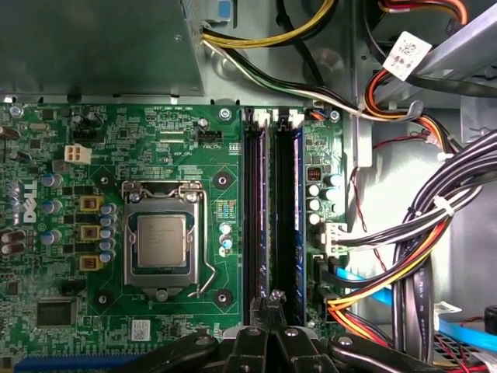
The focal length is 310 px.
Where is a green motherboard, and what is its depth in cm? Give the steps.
Location: (78, 155)
Endpoints: (125, 105), (125, 353)
Size in pixels = 353 − 105 = 248 px
True size ≈ 15.9 cm
Depth = focal length × true size ÷ size in pixels = 310 × 15.9 ÷ 248 = 19.9 cm
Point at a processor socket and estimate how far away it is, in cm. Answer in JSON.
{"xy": [164, 237], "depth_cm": 19.2}
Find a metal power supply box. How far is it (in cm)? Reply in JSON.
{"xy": [94, 47], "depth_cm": 14.3}
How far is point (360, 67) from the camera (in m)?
0.215
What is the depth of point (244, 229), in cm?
19.9
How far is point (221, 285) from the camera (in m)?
0.198
